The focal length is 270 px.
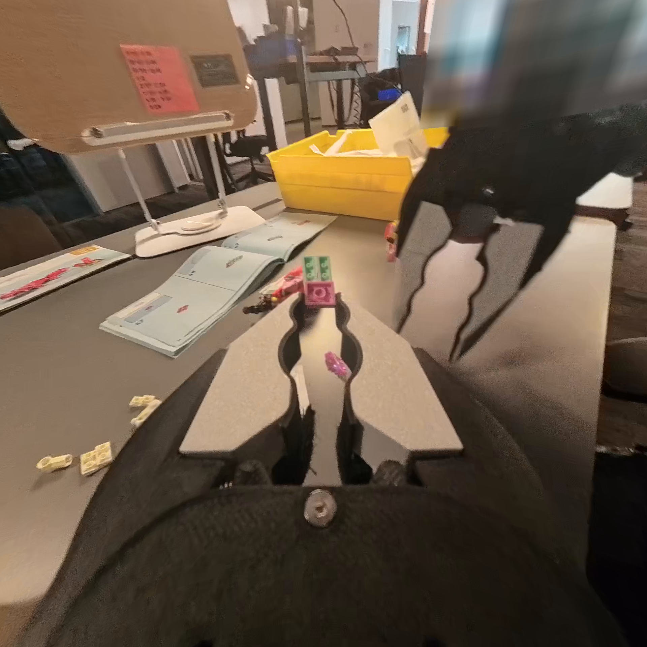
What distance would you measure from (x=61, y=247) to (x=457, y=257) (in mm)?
2996

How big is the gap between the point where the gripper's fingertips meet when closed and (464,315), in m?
0.183

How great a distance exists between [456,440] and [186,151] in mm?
5255

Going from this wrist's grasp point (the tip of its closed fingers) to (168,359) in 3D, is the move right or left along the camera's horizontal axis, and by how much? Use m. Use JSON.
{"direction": "left", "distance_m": 0.146}

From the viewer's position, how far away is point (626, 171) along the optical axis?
0.633 ft

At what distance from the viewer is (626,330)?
113.7 centimetres

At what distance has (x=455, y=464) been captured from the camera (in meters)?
0.061

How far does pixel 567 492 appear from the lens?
14.9 cm

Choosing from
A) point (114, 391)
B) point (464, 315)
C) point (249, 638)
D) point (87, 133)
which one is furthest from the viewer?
point (87, 133)

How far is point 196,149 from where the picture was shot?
264.1 cm

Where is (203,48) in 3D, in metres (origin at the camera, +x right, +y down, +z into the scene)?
(-0.188, -0.430, 0.424)

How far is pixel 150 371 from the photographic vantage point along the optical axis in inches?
9.68

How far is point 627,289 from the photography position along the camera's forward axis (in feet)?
4.363

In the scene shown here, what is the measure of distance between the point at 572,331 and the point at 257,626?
1.012ft

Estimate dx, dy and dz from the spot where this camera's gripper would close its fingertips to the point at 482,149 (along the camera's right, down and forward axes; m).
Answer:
(0.096, -0.090, 0.011)

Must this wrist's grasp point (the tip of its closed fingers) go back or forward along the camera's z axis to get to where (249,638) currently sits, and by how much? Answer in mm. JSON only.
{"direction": "back", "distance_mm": 115}

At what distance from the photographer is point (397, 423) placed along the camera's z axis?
7.0 centimetres

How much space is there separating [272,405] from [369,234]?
409mm

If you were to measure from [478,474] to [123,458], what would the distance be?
7.9cm

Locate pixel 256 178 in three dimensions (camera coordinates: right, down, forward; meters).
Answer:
(-0.812, -1.766, 3.296)

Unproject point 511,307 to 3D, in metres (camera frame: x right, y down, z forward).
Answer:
(0.187, -0.016, 0.271)

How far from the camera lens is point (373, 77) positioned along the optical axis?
301.9cm

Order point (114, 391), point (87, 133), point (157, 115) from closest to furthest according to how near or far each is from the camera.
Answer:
point (114, 391) → point (87, 133) → point (157, 115)

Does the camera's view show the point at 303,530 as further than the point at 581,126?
No

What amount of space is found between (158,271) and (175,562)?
437mm

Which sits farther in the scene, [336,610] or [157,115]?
[157,115]
